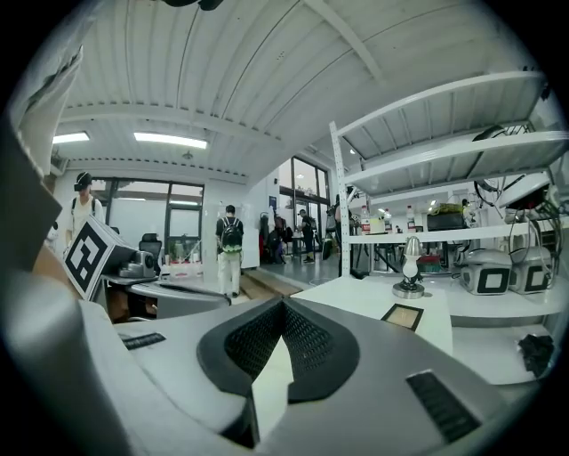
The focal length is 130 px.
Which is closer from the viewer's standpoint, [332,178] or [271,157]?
[271,157]

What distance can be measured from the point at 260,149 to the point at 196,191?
7.060ft

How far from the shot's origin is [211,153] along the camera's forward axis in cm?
253.4

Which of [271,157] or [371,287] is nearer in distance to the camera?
[371,287]

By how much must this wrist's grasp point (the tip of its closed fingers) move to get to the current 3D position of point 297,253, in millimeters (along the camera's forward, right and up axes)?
(4240, 423, -801)

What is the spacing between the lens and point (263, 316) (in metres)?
0.077

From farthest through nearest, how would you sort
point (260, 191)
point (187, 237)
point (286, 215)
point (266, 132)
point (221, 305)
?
1. point (286, 215)
2. point (260, 191)
3. point (187, 237)
4. point (266, 132)
5. point (221, 305)

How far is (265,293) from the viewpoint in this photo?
6.714 ft

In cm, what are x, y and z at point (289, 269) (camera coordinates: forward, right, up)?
(301.2, 10.6, -97.0)

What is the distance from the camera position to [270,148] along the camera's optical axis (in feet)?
8.169

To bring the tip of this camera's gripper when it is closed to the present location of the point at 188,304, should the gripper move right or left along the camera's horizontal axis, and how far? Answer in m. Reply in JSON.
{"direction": "left", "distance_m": 0.086}

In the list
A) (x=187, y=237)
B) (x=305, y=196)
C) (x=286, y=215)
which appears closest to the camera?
(x=187, y=237)

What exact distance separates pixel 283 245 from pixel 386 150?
351.6 cm

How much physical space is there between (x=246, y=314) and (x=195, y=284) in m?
3.215

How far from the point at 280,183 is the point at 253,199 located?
1.301 meters

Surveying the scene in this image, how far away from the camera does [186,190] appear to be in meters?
3.082

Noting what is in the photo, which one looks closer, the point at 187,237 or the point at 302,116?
the point at 302,116

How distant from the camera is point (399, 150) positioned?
0.952 metres

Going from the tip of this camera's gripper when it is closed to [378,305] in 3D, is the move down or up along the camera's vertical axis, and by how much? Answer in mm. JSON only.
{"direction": "down", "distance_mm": 246}

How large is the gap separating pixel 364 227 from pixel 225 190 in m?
3.573

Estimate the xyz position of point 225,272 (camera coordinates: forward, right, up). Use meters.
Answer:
(2.080, -0.999, -0.750)

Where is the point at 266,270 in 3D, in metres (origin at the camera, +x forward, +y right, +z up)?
(2.968, -0.425, -0.981)

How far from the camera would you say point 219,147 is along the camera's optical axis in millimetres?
2377

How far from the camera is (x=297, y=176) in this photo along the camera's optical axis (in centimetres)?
519.3

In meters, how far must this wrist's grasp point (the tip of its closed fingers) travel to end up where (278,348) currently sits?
0.258

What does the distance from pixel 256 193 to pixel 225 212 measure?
124.0 cm

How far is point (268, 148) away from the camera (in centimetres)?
255.1
